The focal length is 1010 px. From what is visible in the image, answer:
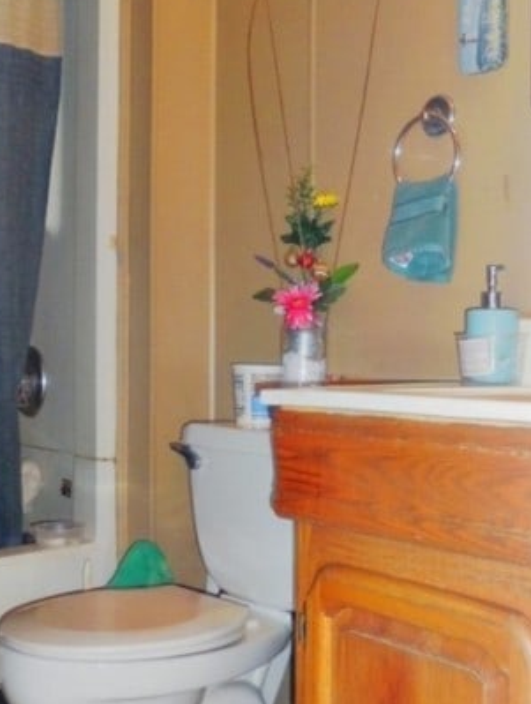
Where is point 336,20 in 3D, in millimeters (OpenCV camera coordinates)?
(136, -639, 1917)

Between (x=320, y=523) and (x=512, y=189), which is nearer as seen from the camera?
(x=320, y=523)

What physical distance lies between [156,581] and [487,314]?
917mm

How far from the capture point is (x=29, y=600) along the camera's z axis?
6.97 feet

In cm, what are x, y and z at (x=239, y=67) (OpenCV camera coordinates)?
(-6, -62, 216)

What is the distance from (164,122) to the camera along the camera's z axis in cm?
215

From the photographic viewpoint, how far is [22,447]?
241 cm

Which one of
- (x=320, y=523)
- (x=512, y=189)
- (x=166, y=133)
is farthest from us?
(x=166, y=133)

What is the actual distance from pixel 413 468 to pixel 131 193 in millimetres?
1224

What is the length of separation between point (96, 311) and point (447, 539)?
1.26 metres

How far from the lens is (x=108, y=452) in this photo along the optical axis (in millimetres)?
2208

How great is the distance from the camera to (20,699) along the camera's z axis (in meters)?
1.56

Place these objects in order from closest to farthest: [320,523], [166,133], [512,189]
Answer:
1. [320,523]
2. [512,189]
3. [166,133]

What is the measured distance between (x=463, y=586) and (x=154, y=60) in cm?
141

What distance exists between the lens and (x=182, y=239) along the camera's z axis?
2.17 m

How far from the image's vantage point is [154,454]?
2.15 meters

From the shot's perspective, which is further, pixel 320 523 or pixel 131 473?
pixel 131 473

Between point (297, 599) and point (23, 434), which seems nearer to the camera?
point (297, 599)

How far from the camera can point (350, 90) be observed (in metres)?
1.89

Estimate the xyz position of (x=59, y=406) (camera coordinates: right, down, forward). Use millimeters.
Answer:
(-478, 126, 2329)

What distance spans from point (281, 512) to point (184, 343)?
0.85 m

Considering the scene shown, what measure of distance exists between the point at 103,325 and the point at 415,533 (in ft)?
3.93

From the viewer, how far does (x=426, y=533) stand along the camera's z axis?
1.17 meters
